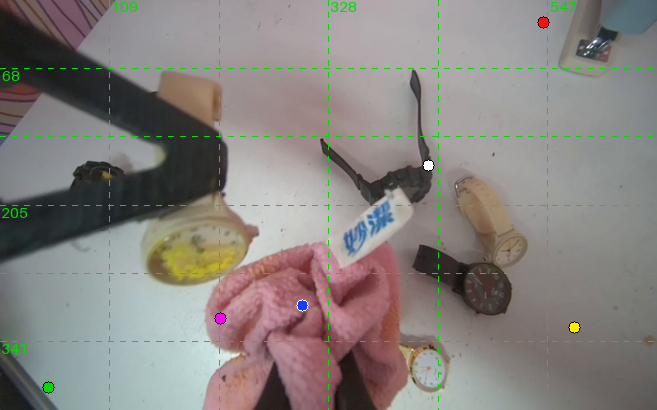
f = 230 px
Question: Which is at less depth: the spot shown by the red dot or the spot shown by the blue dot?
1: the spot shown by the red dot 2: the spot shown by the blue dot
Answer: 2

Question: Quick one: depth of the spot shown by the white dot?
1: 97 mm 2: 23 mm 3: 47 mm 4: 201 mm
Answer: 4

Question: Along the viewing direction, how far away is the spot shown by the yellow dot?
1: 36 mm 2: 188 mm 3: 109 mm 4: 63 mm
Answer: 2

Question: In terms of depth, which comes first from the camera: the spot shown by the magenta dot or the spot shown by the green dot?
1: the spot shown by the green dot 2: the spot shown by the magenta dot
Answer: 2

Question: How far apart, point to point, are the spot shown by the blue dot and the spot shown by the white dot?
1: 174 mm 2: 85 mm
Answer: 1

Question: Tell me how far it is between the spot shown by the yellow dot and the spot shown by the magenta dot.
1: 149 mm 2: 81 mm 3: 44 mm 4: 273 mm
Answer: 4

